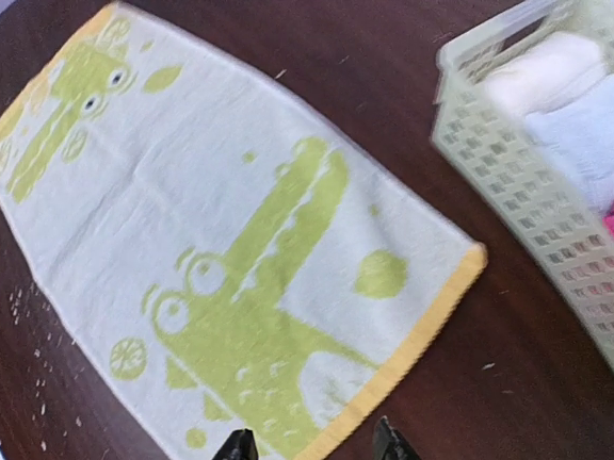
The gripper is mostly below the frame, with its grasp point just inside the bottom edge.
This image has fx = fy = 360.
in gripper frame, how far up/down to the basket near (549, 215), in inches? 1.5 inches up
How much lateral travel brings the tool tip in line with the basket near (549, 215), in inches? 5.2 inches to the right
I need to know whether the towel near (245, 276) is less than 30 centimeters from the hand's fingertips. Yes
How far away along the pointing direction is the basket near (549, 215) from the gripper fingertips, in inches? 4.1 inches
